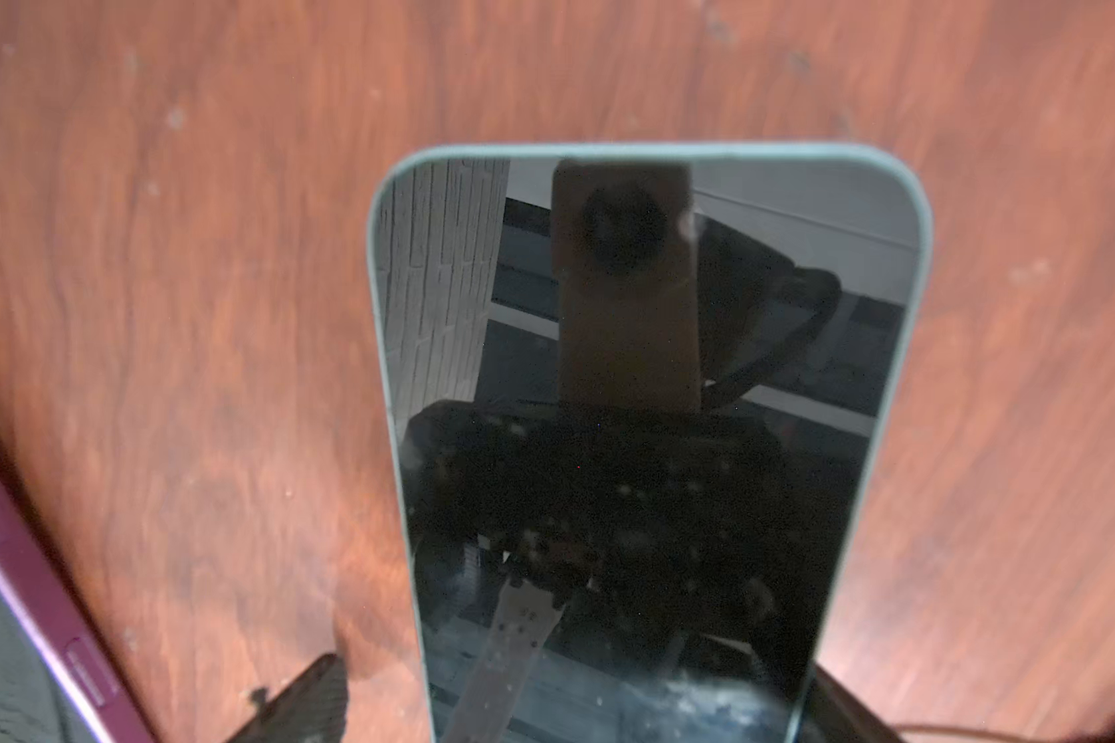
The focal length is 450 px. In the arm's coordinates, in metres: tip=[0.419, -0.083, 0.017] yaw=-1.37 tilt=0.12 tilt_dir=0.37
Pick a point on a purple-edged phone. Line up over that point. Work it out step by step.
Purple-edged phone: at (42, 729)
Going straight down, the gripper lands at: (563, 662)
Gap right in the image: about -0.126 m
Gap up in the image: about -0.023 m
Image right, in the arm's axes = (cos(yaw), sin(yaw)) = (cos(-1.37), sin(-1.37)) = (0.199, -0.980)
Image up, in the arm's axes = (-sin(yaw), cos(yaw)) = (0.980, 0.199)
Move = gap right * image right + gap up * image up = -0.126 * (0.199, -0.980) + (-0.023) * (0.980, 0.199) = (-0.048, 0.119) m
Goal = tip + move = (0.419, -0.083) + (-0.048, 0.119) = (0.371, 0.036) m
Distance to move = sqrt((-0.048)^2 + 0.119^2) = 0.128 m
Lined up before moving (within 0.02 m)? 0.128 >= 0.02, so no
